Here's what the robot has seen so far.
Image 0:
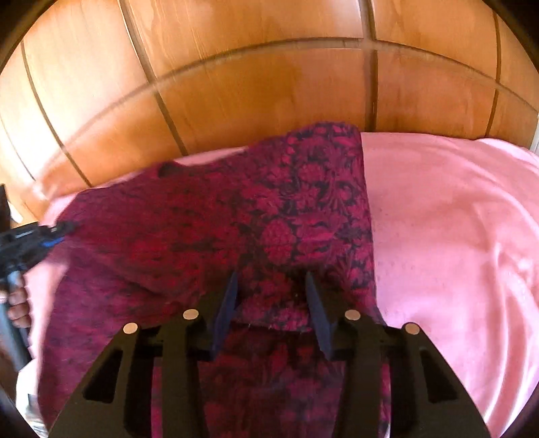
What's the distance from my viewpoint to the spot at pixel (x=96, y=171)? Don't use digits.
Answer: forty-one centimetres
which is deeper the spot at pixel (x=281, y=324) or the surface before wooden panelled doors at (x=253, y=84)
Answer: the surface before wooden panelled doors at (x=253, y=84)
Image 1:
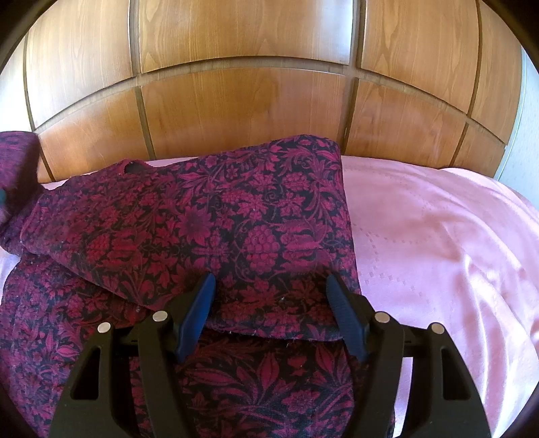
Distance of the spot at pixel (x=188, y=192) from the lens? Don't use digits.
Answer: seventeen centimetres
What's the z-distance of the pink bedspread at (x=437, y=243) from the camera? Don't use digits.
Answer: seventeen centimetres
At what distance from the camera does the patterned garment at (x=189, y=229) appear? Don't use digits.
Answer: fifteen centimetres
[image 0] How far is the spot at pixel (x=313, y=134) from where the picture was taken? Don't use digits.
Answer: fifteen centimetres
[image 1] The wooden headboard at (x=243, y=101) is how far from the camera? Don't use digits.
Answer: thirty-two centimetres
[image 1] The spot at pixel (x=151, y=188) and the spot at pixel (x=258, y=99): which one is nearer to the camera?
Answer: the spot at pixel (x=151, y=188)
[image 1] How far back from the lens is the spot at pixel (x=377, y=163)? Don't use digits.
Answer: thirty-two centimetres
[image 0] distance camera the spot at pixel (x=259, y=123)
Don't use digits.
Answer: thirty-six centimetres
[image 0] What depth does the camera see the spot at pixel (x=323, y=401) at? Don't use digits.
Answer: eight centimetres
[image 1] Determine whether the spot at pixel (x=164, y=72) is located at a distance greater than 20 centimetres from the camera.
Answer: yes
